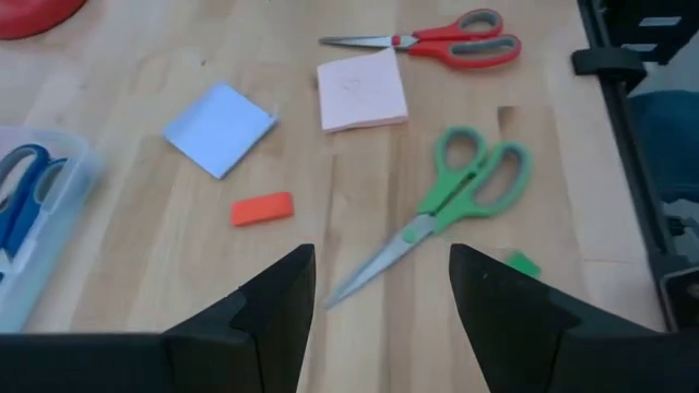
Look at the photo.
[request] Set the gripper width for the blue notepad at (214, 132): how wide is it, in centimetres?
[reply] 7.6
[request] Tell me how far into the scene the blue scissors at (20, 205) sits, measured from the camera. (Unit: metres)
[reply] 0.286
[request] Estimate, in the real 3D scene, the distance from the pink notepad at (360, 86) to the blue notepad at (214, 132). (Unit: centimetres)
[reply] 14.0
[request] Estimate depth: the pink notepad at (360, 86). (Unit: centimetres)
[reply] 32.0
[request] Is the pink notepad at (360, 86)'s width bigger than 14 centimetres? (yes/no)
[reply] no
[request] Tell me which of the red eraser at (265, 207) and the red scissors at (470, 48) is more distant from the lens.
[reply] red scissors
